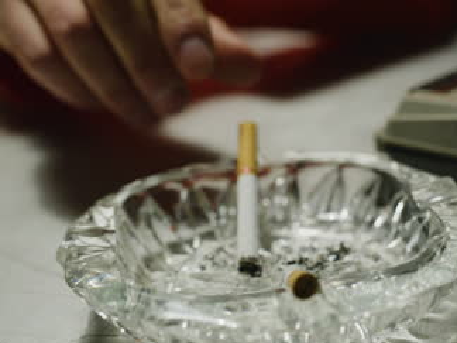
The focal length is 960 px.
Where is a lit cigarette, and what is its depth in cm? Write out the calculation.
Pixel: (247, 201)
Endpoints: (247, 122), (250, 274)
Size in pixels = sqrt((250 - 247)^2 + (274 - 122)^2) = 152 px
Actual size ≈ 6.6 cm
Depth = focal length * actual size / size in pixels = 960 * 6.6 / 152 = 41.7 cm
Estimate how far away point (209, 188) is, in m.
0.468
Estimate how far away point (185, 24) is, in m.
0.500
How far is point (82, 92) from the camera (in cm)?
56.6
